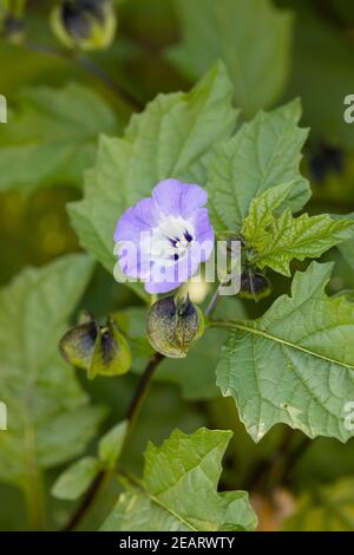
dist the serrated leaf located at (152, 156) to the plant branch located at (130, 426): 9.6 cm.
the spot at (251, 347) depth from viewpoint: 41.5 cm.
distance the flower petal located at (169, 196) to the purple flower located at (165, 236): 1.3 cm.
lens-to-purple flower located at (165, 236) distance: 42.3 cm.
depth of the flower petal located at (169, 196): 41.8 cm.
